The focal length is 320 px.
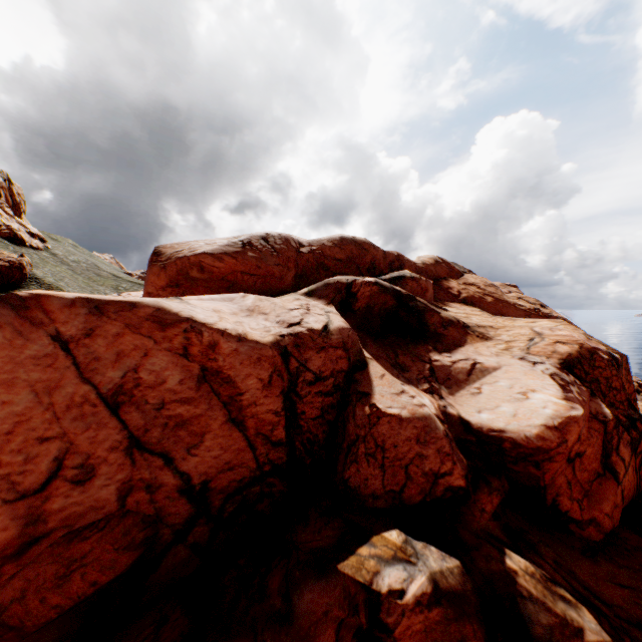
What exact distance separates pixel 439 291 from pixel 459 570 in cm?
2461

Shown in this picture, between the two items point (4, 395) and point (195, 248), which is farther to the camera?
point (195, 248)

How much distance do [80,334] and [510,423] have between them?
57.9 feet

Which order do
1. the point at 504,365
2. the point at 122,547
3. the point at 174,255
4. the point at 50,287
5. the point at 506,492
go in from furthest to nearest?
the point at 50,287 → the point at 174,255 → the point at 504,365 → the point at 506,492 → the point at 122,547

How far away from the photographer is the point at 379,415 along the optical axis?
13672 mm

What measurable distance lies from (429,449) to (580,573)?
6.84 m

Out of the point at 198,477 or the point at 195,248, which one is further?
the point at 195,248

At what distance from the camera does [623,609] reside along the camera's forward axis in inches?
431

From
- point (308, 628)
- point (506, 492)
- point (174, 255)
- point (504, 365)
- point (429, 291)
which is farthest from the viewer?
point (429, 291)

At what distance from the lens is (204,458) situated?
13180mm

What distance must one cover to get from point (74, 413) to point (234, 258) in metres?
14.6

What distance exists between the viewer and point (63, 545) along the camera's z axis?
10227 mm

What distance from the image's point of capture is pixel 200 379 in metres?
13.5

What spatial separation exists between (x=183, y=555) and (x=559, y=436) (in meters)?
15.6

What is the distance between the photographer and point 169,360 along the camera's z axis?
521 inches

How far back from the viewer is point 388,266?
28.9 metres

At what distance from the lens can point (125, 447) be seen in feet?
38.8

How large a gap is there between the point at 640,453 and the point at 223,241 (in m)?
29.1

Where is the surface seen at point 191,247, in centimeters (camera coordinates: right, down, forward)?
(-1007, -571, 2488)

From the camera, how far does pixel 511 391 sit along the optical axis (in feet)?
51.9

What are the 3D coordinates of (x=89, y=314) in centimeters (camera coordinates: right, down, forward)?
(-878, -25, 1220)

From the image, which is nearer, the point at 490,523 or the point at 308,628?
the point at 308,628

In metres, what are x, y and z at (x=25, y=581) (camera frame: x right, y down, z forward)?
(-8.71, 7.67, 9.46)
